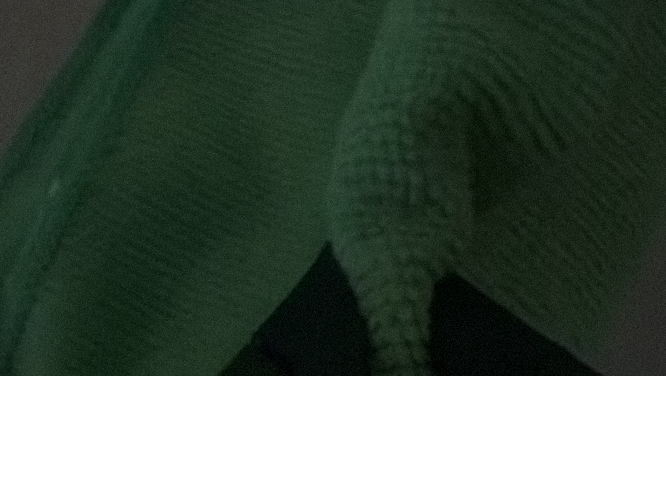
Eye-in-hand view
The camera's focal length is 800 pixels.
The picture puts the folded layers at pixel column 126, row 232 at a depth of 14.3 cm.
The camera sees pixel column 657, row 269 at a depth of 15.4 cm.
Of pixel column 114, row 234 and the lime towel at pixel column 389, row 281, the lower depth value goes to the lime towel at pixel column 389, row 281.
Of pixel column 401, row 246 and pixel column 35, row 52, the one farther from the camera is pixel column 35, row 52.
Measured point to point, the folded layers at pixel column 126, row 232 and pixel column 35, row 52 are 4.9 cm apart.
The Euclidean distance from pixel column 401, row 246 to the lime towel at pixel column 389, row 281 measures 0.5 cm.
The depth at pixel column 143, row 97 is 15.0 cm.
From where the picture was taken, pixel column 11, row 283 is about 14.0 cm away.
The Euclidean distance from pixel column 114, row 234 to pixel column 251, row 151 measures 2.9 cm.
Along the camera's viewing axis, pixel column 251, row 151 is 14.8 cm out.
